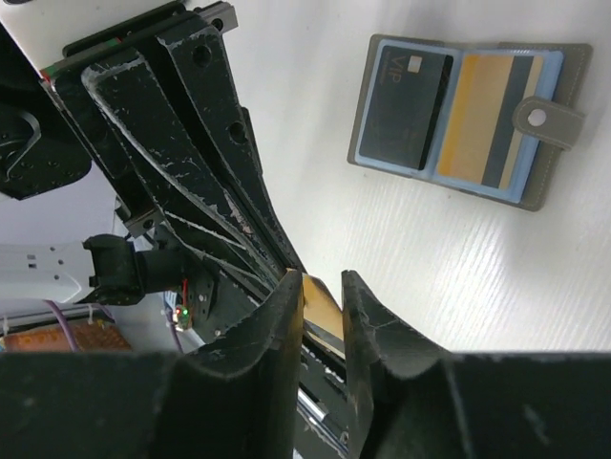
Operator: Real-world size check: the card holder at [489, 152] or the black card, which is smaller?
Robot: The black card.
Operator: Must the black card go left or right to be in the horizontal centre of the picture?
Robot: Left.
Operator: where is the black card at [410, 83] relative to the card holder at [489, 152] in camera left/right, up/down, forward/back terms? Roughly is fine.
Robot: Left 48mm, then up 58mm, then forward 30mm.
